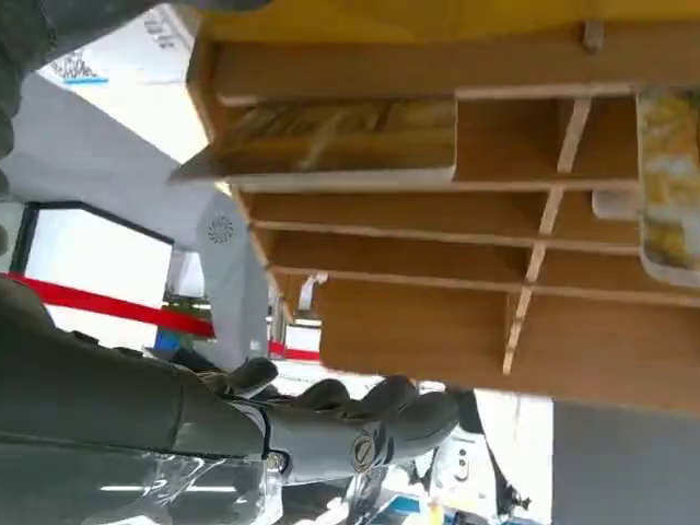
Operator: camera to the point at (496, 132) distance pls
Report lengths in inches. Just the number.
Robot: 5.8
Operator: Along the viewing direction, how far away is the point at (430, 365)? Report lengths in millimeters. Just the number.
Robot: 244
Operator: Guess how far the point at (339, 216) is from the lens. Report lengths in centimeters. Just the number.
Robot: 16.7
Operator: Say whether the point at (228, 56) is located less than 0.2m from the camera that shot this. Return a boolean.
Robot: true
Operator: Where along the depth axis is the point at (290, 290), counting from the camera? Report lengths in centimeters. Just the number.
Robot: 21.3
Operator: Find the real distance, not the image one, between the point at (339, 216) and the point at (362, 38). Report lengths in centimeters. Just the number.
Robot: 5.9
